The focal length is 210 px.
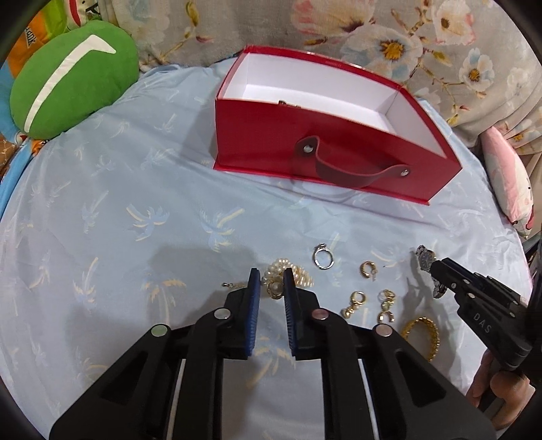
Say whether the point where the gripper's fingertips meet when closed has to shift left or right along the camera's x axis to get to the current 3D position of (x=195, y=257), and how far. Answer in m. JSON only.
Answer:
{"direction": "left", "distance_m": 0.066}

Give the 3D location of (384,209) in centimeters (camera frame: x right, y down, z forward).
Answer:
(14.8, -1.4, 24.2)

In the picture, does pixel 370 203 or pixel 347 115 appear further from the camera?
pixel 347 115

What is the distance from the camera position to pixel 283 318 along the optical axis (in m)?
0.16

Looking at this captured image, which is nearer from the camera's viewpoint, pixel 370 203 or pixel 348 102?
pixel 370 203

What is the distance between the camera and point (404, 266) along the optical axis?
7.85 inches

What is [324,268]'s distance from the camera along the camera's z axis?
0.611 feet

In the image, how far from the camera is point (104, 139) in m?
0.24

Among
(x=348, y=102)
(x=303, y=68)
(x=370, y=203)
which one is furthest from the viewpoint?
(x=348, y=102)

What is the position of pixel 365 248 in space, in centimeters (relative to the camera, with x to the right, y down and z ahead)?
(10.0, 3.1, 20.5)

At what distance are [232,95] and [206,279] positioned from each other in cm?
22.7

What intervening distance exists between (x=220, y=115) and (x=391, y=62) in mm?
507

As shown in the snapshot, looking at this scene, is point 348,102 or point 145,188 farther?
point 348,102

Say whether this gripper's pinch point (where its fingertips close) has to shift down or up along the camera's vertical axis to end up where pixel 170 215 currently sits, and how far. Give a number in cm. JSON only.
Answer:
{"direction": "up", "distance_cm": 3.9}

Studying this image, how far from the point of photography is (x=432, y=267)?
167 mm

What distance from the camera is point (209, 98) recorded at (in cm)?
32.0

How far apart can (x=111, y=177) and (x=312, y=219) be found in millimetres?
249

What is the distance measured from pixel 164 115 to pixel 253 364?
360mm

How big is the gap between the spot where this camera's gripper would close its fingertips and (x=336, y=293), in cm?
8.1

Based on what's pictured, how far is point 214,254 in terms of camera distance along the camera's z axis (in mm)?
178

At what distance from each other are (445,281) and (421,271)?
0.185 ft

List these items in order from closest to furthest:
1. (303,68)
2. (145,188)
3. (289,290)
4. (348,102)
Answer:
(289,290) → (145,188) → (303,68) → (348,102)

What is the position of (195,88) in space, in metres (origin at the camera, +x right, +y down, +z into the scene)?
(-0.145, -0.254, 0.327)

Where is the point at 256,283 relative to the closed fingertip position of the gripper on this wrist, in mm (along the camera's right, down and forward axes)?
(-7, -1, -25)

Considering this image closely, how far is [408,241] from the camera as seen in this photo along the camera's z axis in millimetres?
219

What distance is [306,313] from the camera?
0.08 metres

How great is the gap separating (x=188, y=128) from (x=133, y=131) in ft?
0.31
